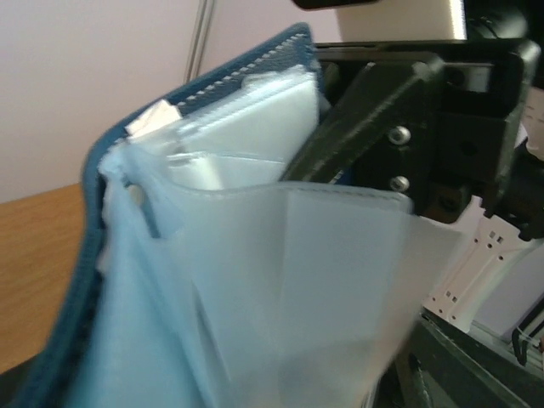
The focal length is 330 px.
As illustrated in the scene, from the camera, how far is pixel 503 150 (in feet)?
0.373

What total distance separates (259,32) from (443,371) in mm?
868

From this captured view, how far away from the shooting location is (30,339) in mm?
432

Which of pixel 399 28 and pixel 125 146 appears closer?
pixel 125 146

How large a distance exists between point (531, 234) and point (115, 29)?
779mm

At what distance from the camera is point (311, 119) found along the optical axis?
0.339 ft

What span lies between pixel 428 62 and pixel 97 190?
0.102m

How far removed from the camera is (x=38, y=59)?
570 millimetres

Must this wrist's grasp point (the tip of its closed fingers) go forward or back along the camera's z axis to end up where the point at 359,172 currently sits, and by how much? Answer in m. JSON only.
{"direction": "forward", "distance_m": 0.030}

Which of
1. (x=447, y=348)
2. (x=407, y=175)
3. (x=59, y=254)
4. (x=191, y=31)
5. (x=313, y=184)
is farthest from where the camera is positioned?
(x=191, y=31)

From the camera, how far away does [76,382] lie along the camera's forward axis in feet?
0.210

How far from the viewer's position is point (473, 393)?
0.062 metres

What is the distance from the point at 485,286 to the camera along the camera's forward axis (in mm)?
427

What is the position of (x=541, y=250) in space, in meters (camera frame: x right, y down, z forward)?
(0.570, 0.102, 0.690)

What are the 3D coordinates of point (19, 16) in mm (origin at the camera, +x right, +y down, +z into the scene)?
(-390, -290, 518)

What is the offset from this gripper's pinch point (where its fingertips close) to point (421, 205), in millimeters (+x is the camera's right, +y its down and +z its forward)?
(59, -32, 34)

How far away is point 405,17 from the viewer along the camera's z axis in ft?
0.431

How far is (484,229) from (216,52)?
74.9 cm

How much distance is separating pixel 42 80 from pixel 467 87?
698 millimetres

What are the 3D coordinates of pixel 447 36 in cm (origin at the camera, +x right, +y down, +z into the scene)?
(6.7, -6.2, 12.4)

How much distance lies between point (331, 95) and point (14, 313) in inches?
21.17

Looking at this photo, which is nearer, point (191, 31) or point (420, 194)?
point (420, 194)

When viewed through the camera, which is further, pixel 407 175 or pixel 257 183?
pixel 407 175

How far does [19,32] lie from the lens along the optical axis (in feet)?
1.730

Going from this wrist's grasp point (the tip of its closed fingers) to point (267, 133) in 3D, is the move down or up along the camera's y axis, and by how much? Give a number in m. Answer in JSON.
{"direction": "up", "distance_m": 0.053}

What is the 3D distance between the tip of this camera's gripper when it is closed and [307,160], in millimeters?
47

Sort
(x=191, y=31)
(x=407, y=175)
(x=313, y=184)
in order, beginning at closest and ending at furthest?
1. (x=313, y=184)
2. (x=407, y=175)
3. (x=191, y=31)
